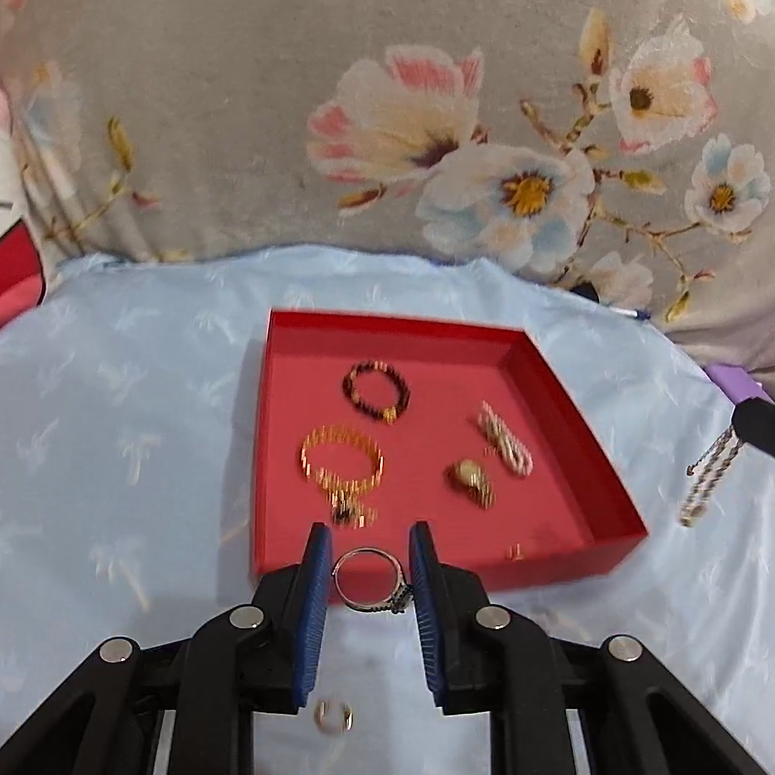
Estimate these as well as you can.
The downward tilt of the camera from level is 37 degrees.
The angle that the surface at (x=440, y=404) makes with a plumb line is 88 degrees.
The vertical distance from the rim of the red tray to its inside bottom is 4.3 cm.
